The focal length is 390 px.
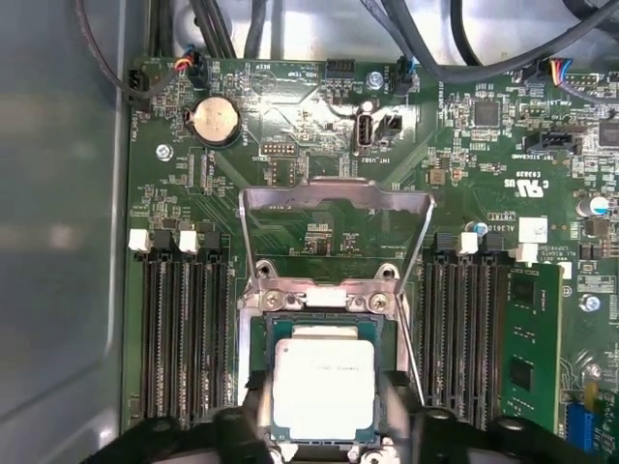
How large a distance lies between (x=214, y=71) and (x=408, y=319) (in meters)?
0.143

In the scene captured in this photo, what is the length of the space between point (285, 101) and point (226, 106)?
0.027 meters

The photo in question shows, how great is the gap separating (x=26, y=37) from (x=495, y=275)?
19.1 cm

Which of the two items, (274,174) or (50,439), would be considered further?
(274,174)

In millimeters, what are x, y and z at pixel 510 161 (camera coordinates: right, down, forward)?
(93, -34, 175)

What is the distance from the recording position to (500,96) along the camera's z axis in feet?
0.575

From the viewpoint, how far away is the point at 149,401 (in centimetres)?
17.0

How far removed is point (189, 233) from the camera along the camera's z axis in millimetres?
155

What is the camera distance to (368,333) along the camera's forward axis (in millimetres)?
166

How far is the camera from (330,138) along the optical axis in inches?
6.87

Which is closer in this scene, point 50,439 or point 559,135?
point 50,439

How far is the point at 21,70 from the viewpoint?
0.111 meters

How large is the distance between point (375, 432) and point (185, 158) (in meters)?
0.148

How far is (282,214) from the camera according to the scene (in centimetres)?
17.3

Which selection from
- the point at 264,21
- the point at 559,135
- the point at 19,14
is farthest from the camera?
the point at 264,21

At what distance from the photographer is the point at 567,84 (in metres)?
0.173

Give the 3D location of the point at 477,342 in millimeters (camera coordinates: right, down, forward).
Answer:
(76, 47, 170)
